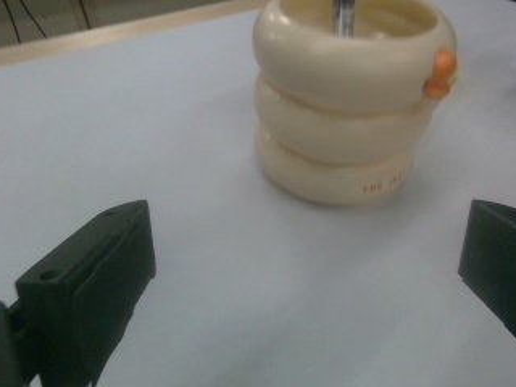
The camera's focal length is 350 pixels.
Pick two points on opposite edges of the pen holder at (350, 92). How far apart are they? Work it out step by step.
Real size ≈ 9.6 cm
Edges: (255, 102), (437, 102)
Size in the image = 437 - 255 = 182 px
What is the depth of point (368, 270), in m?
0.185
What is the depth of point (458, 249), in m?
0.196
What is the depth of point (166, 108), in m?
0.281
